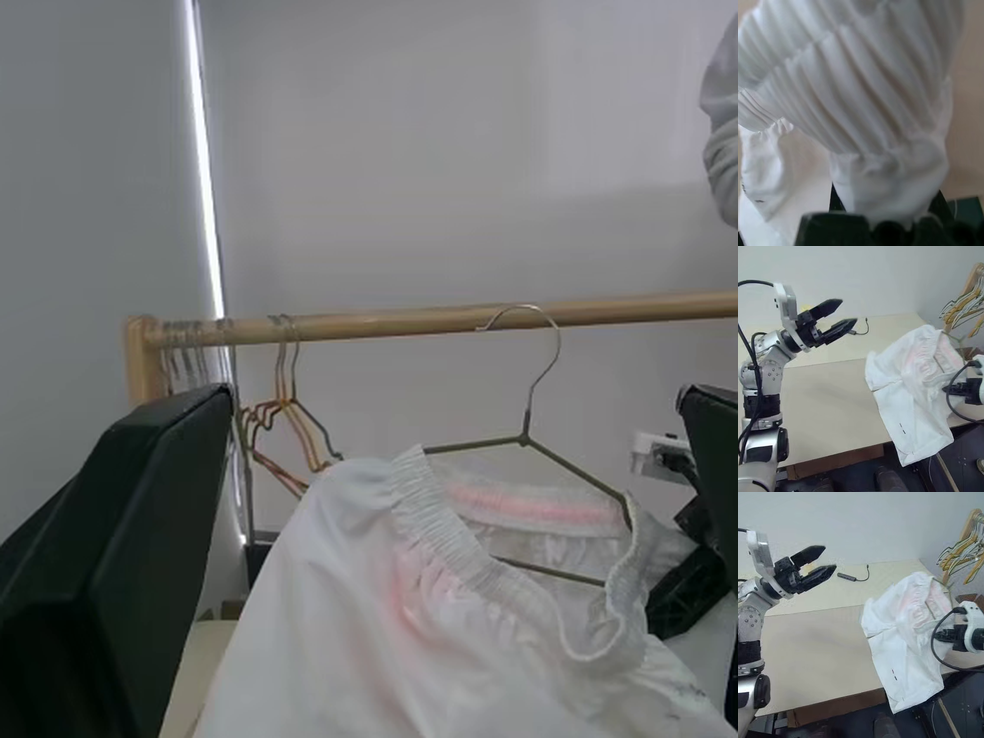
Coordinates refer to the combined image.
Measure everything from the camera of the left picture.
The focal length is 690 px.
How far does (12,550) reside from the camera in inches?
2.64

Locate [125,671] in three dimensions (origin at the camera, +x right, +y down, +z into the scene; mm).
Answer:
(-24, 30, 68)

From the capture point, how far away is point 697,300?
2.256 ft

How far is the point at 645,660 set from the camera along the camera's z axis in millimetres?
380

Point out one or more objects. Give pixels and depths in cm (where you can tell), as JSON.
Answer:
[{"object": "wire hanger", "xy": [525, 438]}, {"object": "rail", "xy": [530, 319], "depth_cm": 70.4}]

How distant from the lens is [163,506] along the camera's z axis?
0.249 feet

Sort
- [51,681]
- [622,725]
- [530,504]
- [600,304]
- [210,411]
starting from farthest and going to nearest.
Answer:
[600,304], [530,504], [622,725], [210,411], [51,681]

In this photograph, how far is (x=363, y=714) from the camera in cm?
41.7

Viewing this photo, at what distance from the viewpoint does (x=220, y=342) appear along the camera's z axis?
73.8 centimetres

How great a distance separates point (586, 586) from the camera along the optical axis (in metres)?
0.412

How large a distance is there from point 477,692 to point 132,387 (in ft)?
1.663

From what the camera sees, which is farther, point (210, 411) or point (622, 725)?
point (622, 725)

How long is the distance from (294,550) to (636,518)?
22.6 cm

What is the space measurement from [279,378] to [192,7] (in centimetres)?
103.3

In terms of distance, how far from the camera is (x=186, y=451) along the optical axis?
8.5 centimetres

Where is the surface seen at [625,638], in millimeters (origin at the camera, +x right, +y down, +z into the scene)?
(140, 147, 367)

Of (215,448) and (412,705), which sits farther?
(412,705)

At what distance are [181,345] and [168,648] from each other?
69.3 cm
